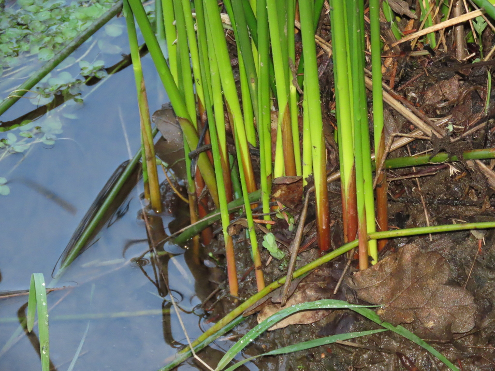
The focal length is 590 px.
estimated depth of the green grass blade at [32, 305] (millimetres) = 373
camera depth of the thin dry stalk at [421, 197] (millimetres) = 424
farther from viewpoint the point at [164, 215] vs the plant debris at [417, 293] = point at [164, 215]
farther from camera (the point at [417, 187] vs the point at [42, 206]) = point at [42, 206]
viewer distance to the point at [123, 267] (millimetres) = 514
